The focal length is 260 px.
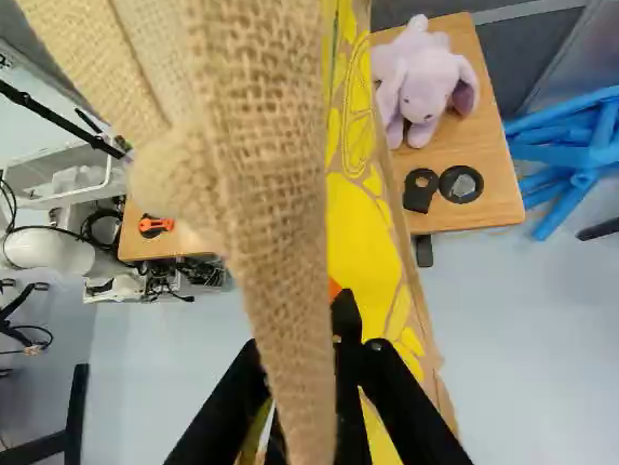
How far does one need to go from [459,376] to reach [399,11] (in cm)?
131.8

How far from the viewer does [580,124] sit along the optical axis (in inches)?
38.99

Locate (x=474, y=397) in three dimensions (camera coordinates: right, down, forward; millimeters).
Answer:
(673, 671, 1009)

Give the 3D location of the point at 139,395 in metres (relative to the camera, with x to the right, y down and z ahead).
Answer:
(-0.924, 0.889, 1.400)

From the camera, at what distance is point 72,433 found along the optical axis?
4.638ft

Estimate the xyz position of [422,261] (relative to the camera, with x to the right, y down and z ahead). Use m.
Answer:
(0.510, 0.130, 1.141)

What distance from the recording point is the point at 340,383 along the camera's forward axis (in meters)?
0.105

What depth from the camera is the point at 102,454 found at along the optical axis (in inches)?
54.15

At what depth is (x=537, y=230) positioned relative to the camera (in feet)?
3.390

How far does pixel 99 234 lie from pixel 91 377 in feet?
3.468

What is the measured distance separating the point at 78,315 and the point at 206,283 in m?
1.116

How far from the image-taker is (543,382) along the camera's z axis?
0.954 meters

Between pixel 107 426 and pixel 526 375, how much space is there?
2.096 m

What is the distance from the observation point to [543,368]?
965 mm

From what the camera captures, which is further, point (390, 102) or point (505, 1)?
point (505, 1)

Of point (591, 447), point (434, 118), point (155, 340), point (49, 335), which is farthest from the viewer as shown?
point (49, 335)

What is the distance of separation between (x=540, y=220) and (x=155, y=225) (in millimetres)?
1491

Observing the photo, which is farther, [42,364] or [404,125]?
[42,364]

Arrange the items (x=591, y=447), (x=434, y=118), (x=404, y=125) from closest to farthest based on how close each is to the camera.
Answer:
(x=434, y=118) → (x=404, y=125) → (x=591, y=447)

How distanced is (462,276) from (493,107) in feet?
2.508

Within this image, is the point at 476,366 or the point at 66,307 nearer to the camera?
the point at 476,366

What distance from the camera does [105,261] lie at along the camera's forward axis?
965 mm

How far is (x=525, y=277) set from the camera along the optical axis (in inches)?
41.78
